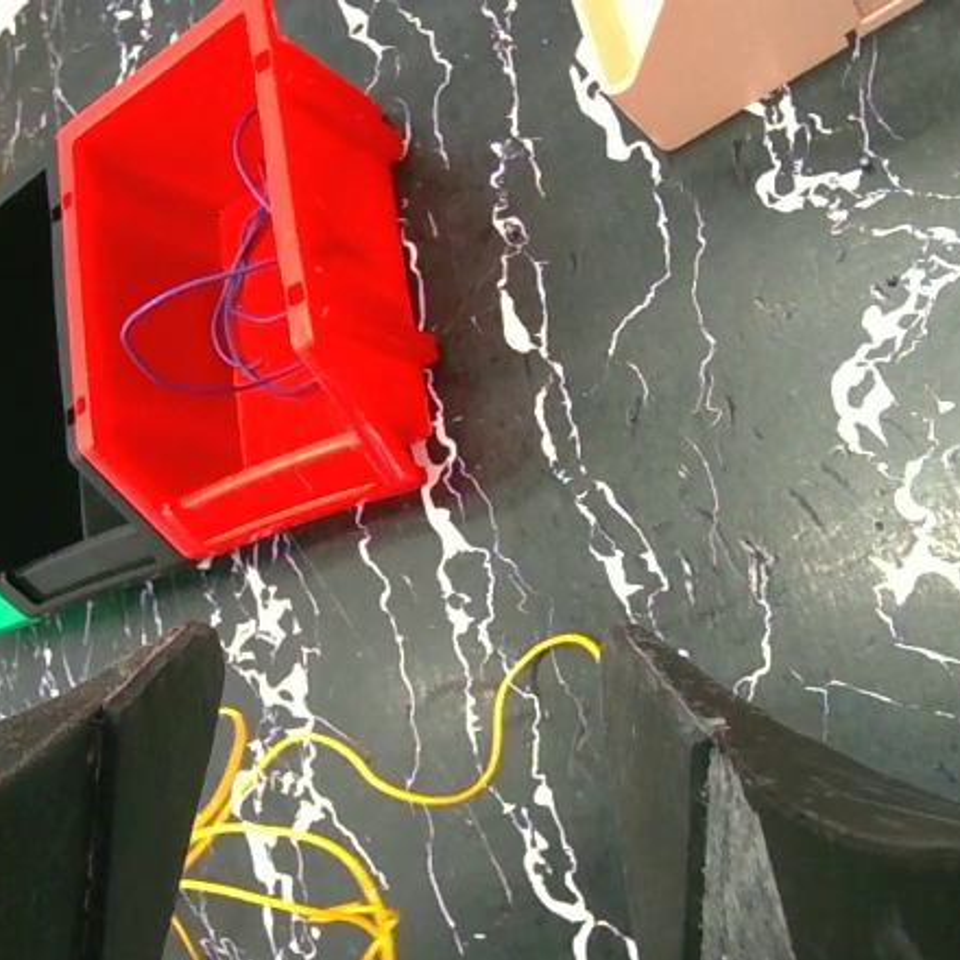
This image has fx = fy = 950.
To drag the black bin near [25, 518] toward the centre of the photo, which way should it be pulled, left or right?
[1] left
[2] right

[2]

For someone looking through this camera's viewfinder, is the red bin near [236, 132] on their right or left?
[1] right
[2] left

[2]

If I poke the black bin near [25, 518] on its left side, will it slide toward the centre of the photo?
[1] no
[2] yes

[2]

